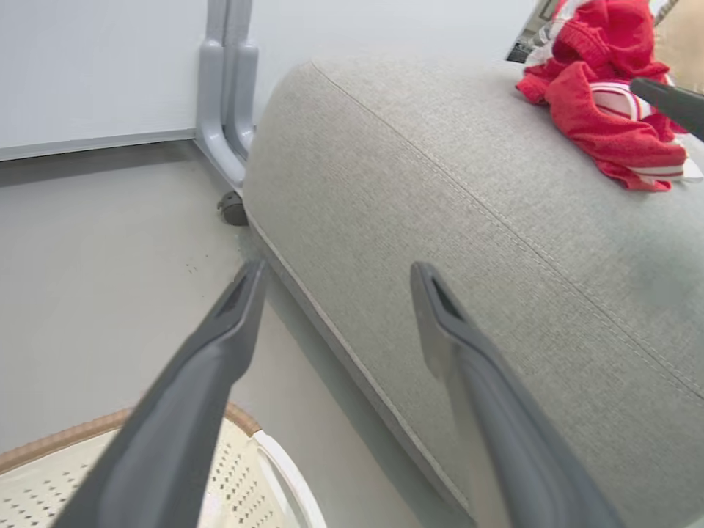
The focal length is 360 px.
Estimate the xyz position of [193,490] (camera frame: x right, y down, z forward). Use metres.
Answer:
(-0.029, 0.041, 0.064)

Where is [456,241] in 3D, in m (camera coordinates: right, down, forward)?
(0.081, -0.017, 0.284)

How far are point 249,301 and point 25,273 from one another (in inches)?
20.80

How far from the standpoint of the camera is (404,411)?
359 mm

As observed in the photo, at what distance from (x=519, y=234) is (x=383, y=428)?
12.84 inches

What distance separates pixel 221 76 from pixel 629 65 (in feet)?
1.816

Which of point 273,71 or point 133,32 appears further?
point 273,71

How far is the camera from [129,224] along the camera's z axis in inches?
21.23

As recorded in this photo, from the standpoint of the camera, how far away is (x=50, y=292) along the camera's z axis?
0.430 metres

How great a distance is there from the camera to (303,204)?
382 mm

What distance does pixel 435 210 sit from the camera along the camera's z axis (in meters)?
0.294

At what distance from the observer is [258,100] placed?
0.674 metres

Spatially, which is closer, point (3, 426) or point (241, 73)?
point (3, 426)

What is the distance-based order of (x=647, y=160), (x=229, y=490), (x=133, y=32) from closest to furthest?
(x=647, y=160), (x=229, y=490), (x=133, y=32)

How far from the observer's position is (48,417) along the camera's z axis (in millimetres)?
350

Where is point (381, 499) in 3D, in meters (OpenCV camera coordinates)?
(0.035, 0.275, 0.425)

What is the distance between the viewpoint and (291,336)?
0.518 m

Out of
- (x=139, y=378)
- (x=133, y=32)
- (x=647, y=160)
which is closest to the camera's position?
(x=647, y=160)

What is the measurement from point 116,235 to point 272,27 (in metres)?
0.430

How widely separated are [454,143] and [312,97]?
0.506 feet

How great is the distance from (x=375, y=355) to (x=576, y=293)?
18.4 cm

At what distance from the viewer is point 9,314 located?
0.396 metres

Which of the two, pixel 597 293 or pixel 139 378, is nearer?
pixel 597 293
